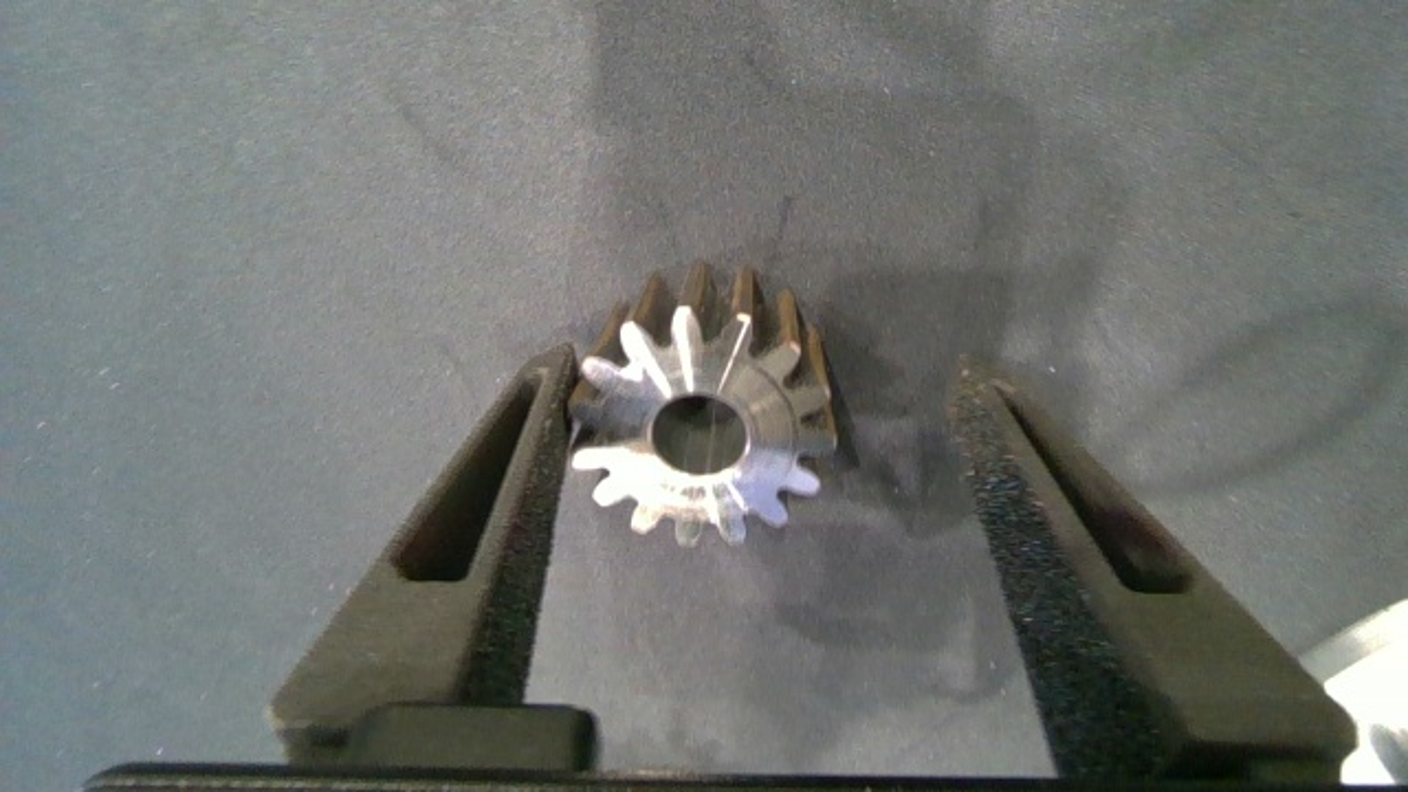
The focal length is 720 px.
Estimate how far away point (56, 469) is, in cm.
15.4
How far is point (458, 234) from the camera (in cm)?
12.6
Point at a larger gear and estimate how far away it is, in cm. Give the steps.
Position in the image: (700, 399)
Edges: (696, 265), (707, 524)
Size in pixels = sqrt((707 - 696)**2 + (524 - 265)**2) = 259 px
True size ~ 4.4 cm
Depth = focal length * true size / size in pixels = 720 * 4.4 / 259 = 12.2 cm
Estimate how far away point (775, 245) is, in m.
0.123
